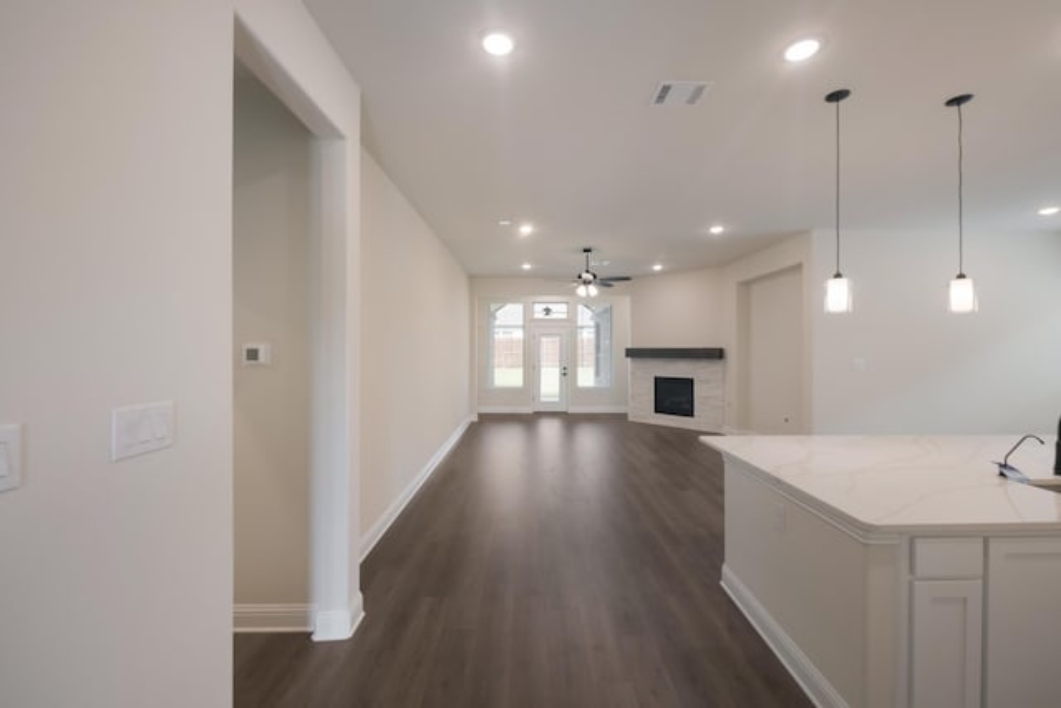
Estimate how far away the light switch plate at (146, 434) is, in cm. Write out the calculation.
Endpoints: (111, 430), (174, 430)
Actual size: about 14.5 cm
Apparent size = 174 - 111 = 63 px
Focal length: about 420 px
Depth = focal length * actual size / apparent size = 420 * 14.5 / 63 = 96.7 cm
